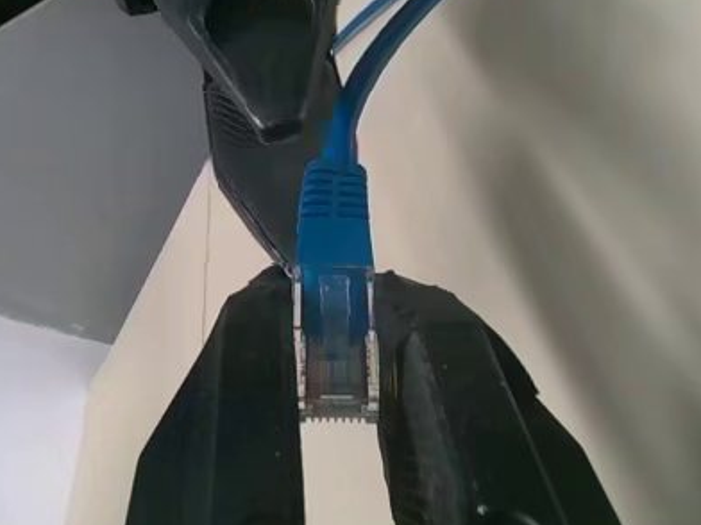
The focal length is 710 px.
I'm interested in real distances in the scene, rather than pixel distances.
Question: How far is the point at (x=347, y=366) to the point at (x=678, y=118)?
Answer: 5 inches

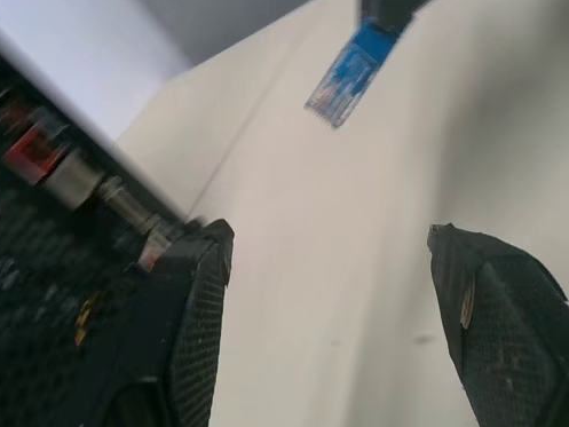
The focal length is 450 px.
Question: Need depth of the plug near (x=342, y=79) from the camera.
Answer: 5 inches

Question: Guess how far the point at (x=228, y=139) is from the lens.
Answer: 17 inches

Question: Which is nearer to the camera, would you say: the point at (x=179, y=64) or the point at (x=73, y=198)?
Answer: the point at (x=73, y=198)

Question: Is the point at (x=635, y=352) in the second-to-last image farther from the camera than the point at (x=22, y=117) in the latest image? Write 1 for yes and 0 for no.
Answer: 0

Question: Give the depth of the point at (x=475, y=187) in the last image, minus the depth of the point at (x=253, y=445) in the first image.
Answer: 5 inches

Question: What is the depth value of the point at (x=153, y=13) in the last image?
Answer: 31 inches

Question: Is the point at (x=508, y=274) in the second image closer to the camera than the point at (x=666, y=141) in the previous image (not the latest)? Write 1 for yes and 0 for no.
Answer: 1

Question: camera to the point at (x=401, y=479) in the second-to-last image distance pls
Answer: 3 inches

